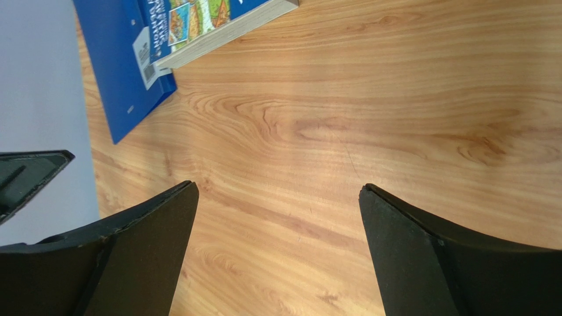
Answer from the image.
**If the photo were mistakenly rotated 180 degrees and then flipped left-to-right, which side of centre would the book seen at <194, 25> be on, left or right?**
Left

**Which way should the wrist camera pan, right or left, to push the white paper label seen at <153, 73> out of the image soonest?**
Right

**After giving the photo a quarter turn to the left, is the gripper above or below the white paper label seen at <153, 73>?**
Above

